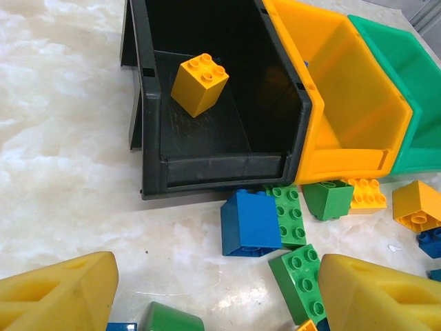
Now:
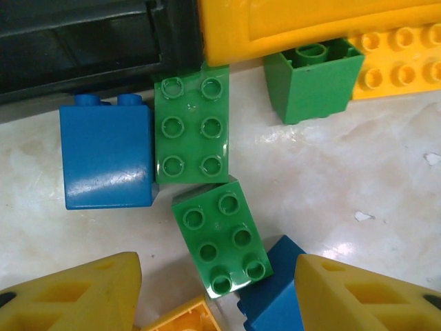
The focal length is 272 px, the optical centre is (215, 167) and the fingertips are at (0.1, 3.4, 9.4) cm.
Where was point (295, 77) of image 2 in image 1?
[330, 192]
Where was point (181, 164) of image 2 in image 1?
[286, 230]
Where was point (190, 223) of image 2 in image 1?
[295, 265]
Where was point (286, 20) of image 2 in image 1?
[325, 168]
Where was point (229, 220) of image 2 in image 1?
[314, 266]
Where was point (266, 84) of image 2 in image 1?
[305, 201]
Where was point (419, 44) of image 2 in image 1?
[369, 186]
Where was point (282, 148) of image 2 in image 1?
[320, 235]
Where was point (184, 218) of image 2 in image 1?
[292, 261]
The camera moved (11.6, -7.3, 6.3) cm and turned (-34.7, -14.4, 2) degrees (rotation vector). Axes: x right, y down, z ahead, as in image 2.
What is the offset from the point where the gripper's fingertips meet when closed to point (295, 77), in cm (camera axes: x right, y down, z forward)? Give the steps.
Same point in image 1: (330, 192)
Lens distortion: small
Corrected for the turn = (330, 192) rotated by (34.7, 14.4, -2) degrees = (451, -7)
Shift in x = 451 - 295 = 156 px
Pixels from centre = 451 - 215 = 236 px
Depth = (focal length * move right - pixels from centre * move ahead) / shift = (272 * 11.6 - 236 * 6.3) / 156 = (3155.2 - 1486.8) / 156 = 1668.4 / 156 = 10.7 cm
Right of the camera = (x - centre x) * depth / focal length = (295 - 215) * 10.7 / 272 = 3.1 cm
Down from the camera = (y - centre y) * depth / focal length = (77 - 167) * 10.7 / 272 = -3.5 cm
Offset = (right, down, depth) - fingertips = (3.1, -3.5, 10.7) - (0.1, 3.4, 9.4) = (3.0, -6.9, 1.3) cm
If I closed now, would that point be between the fingertips? no
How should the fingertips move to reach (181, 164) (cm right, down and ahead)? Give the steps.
Same point in image 1: (286, 230)
Lens distortion: small
Corrected for the turn = (286, 230) rotated by (34.7, 14.4, -2) degrees = (374, 51)
Shift in x = 374 - 181 = 193 px
Pixels from centre = 374 - 215 = 159 px
Depth = (focal length * move right - pixels from centre * move ahead) / shift = (272 * 11.6 - 159 * 6.3) / 193 = (3155.2 - 1001.7) / 193 = 2153.5 / 193 = 11.2 cm
Right of the camera = (x - centre x) * depth / focal length = (181 - 215) * 11.2 / 272 = -1.4 cm
Down from the camera = (y - centre y) * depth / focal length = (164 - 167) * 11.2 / 272 = -0.1 cm
Offset = (right, down, depth) - fingertips = (-1.4, -0.1, 11.2) - (0.1, 3.4, 9.4) = (-1.5, -3.5, 1.8) cm
If I closed now, would that point be between the fingertips? no
